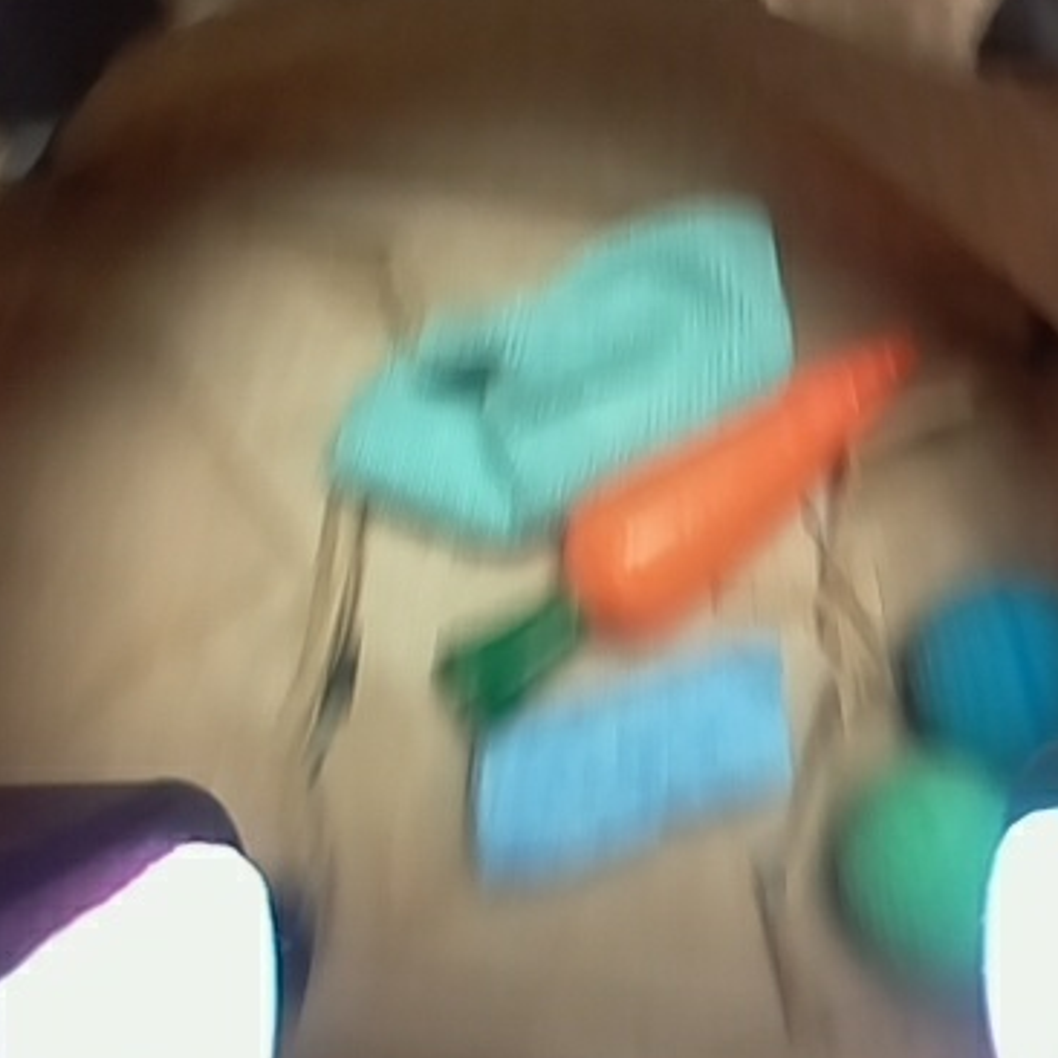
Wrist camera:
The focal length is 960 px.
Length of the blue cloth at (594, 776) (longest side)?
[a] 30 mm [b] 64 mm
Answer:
b
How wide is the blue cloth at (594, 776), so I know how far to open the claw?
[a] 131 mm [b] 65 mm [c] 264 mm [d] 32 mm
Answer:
d
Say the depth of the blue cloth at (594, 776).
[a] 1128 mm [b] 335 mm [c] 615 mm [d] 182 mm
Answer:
d
